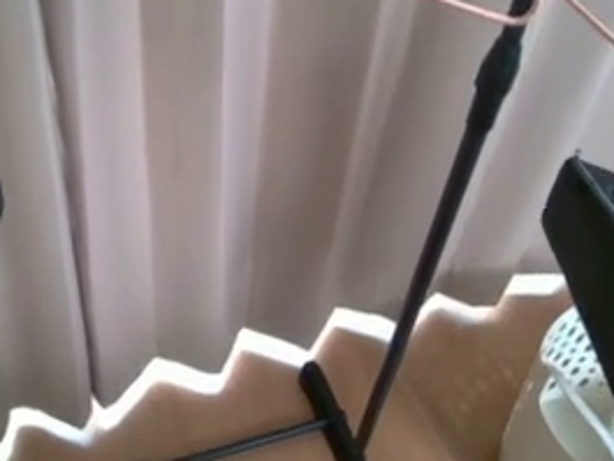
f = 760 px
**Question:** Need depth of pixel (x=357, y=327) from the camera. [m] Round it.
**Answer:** 1.5 m

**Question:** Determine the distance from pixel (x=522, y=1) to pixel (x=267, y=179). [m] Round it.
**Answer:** 0.5 m

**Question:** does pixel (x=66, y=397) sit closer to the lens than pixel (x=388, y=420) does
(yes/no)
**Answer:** Yes

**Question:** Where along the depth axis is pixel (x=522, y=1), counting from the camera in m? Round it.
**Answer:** 0.7 m

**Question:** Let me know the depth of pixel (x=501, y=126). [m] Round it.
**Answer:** 1.2 m

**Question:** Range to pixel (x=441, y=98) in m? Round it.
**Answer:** 1.1 m

